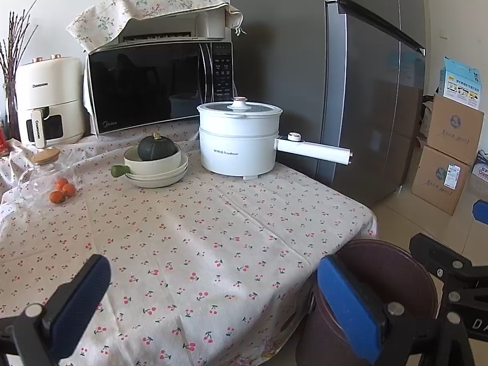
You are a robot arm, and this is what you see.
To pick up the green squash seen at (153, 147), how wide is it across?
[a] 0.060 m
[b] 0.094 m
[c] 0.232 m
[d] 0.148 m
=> [b]
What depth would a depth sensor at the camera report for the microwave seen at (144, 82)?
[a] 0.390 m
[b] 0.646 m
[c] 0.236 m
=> [b]
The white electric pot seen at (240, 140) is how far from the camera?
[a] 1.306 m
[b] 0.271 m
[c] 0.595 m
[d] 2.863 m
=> [c]
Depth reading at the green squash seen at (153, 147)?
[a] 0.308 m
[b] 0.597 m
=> [b]
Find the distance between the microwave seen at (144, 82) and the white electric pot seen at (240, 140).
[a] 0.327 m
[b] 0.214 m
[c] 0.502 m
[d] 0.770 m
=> [a]
